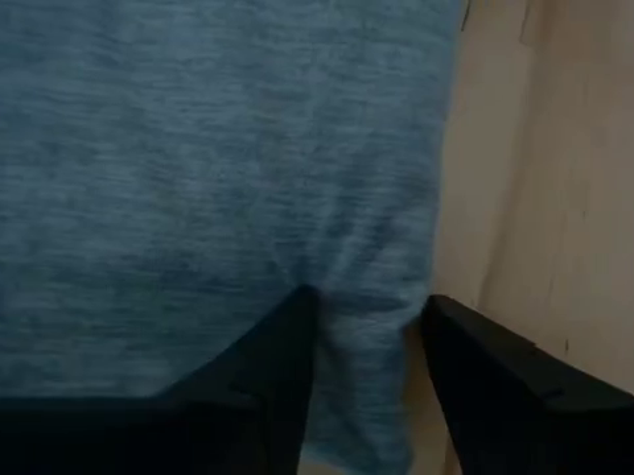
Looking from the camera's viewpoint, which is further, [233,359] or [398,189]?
[398,189]

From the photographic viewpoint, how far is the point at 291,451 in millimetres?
75

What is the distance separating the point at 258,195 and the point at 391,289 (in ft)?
0.131

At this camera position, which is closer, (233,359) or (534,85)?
(233,359)

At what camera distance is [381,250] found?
0.103m

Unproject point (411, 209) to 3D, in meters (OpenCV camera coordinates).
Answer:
(0.023, -0.007, 0.104)

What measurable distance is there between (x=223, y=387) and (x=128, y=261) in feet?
0.182

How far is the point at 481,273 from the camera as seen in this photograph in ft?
0.338

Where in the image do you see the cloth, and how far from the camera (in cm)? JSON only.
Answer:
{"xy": [363, 329], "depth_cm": 10.1}

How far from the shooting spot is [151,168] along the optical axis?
0.107m

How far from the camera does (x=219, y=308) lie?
0.105 meters

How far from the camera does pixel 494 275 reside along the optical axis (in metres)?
0.103

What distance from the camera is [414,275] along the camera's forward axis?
4.01 inches

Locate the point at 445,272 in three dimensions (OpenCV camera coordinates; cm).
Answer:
(3.2, 0.9, 10.4)

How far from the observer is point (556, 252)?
0.102 m

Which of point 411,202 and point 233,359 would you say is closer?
point 233,359

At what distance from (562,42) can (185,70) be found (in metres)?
0.098

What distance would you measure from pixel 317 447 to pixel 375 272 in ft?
0.143
